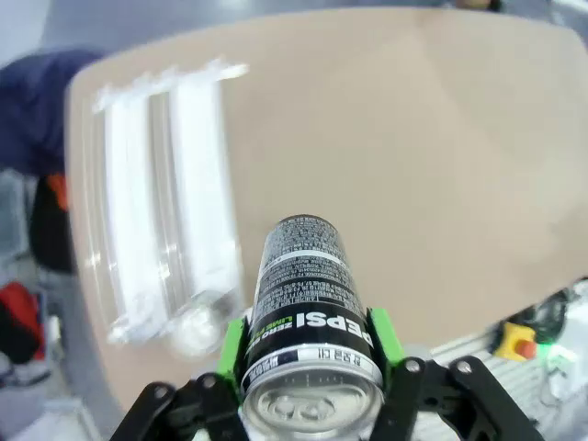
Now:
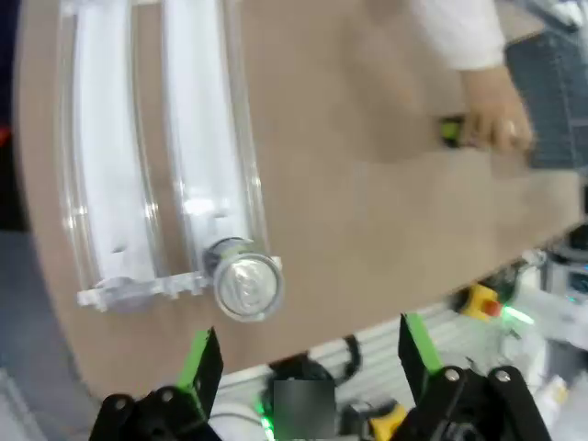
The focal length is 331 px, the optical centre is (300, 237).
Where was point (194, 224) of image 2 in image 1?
[194, 277]
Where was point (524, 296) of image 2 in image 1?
[569, 331]
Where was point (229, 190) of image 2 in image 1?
[220, 249]
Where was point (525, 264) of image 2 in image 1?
[577, 297]
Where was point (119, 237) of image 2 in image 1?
[139, 287]
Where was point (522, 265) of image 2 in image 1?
[571, 299]
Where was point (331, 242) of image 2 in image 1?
hidden
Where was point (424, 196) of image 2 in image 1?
[419, 239]
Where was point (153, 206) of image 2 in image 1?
[163, 263]
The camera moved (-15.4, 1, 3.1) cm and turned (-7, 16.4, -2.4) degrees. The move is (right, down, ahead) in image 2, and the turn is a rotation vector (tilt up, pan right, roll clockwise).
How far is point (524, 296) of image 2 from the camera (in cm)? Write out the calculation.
Same point in image 1: (569, 331)
Lens distortion: too large to triangulate
Estimated depth ≈ 76.0 cm
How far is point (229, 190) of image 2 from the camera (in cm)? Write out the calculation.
Same point in image 1: (220, 249)
Lens distortion: small
Without the rotation = (220, 249) rotated by (7, -16.4, 2.4) degrees = (109, 201)
Disparity in x = 109 - 229 = -120 px
Pixels from centre = 109 - 300 = -191 px
Depth = (focal length × move right - pixels from centre × move ahead) / disparity = (331 × (-15.4) - (-191) × 3.1) / (-120) = (-5097.4 - (-592.1)) / (-120) = -4505.3 / (-120) = 37.5 cm
